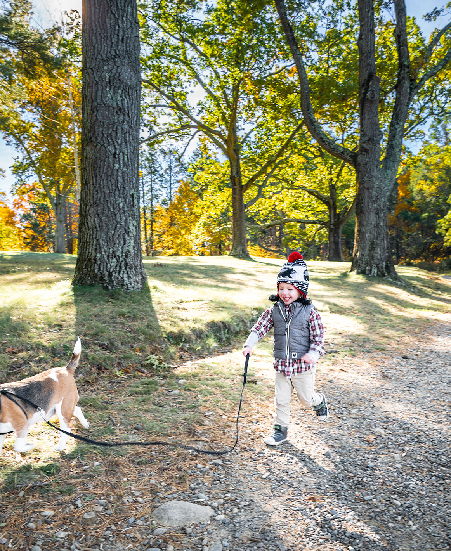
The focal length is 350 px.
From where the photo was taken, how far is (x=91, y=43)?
19.9 feet

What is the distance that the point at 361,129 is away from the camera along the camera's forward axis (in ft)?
38.8

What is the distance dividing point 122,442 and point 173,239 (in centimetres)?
3046

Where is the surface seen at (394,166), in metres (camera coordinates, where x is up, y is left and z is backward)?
(3.67, -5.71, -11.87)

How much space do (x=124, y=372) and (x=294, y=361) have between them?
96.3 inches

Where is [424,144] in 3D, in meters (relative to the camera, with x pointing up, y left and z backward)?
(6.63, -10.04, -17.77)

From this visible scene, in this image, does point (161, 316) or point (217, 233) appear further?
point (217, 233)

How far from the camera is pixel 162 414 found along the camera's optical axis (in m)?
3.73

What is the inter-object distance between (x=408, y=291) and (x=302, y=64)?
8544 millimetres

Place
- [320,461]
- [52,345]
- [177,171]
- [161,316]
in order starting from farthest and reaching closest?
[177,171], [161,316], [52,345], [320,461]

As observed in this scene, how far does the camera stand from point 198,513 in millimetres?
2371

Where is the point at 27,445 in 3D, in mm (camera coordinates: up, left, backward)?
(-1395, 1628, -2882)

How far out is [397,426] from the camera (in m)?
3.55

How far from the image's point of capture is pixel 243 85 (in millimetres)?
16922

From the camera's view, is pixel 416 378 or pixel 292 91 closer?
pixel 416 378

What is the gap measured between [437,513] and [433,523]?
11cm

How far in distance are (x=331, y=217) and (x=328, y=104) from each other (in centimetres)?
1026

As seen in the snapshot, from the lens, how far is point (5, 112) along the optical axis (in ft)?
40.0

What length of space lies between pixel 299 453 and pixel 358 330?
4.65m

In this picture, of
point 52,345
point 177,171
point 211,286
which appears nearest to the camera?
point 52,345

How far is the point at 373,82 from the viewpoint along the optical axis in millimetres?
11515

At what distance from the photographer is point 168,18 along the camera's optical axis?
1533cm

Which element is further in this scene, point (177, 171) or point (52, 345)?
point (177, 171)
